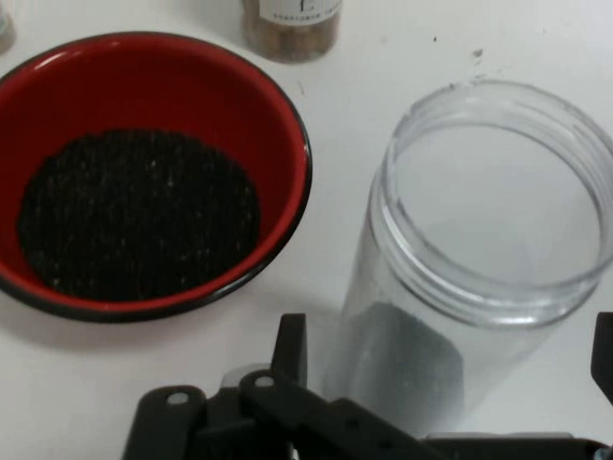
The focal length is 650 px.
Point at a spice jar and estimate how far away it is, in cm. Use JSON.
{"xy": [288, 31], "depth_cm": 38.4}
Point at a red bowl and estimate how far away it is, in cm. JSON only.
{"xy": [133, 80], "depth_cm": 33.4}
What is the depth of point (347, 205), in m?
0.36
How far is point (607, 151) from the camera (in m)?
0.16
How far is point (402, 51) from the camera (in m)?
0.42
